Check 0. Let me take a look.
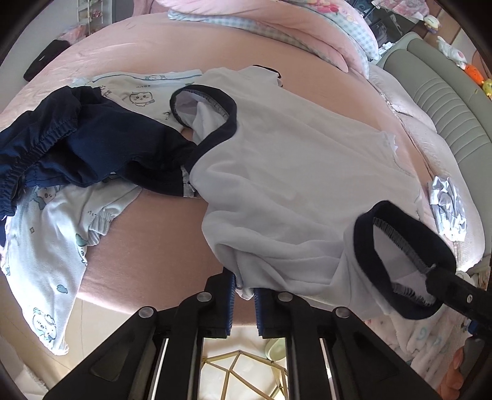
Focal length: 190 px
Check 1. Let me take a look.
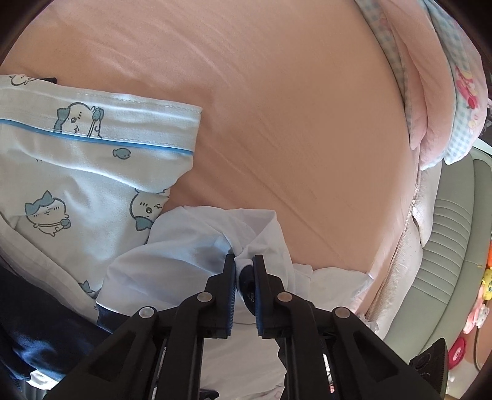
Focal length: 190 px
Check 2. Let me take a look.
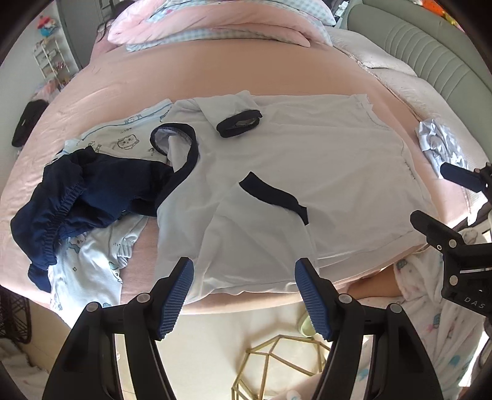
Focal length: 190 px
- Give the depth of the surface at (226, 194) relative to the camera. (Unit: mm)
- 196 millimeters
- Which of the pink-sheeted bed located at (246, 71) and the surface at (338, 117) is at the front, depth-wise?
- the surface at (338, 117)
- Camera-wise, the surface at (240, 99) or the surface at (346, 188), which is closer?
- the surface at (346, 188)
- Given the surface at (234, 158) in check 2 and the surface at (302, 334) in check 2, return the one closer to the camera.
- the surface at (234, 158) in check 2
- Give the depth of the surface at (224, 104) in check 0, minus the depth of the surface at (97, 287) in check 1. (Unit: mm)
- 69 millimeters
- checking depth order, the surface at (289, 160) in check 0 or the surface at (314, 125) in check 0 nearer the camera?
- the surface at (289, 160) in check 0
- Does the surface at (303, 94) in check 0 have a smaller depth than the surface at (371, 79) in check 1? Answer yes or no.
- no
